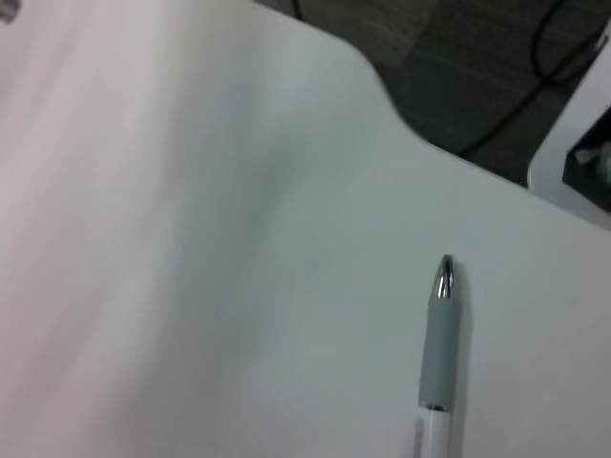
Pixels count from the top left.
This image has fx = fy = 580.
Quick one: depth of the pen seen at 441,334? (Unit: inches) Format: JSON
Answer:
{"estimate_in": 8.6}
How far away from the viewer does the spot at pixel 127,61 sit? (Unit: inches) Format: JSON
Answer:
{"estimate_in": 12.7}
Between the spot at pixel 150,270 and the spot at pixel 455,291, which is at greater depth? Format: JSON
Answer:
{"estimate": "spot at pixel 150,270"}
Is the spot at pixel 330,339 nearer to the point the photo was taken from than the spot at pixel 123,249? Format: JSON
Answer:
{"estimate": true}
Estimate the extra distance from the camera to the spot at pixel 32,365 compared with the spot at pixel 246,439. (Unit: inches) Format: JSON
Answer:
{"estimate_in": 2.2}
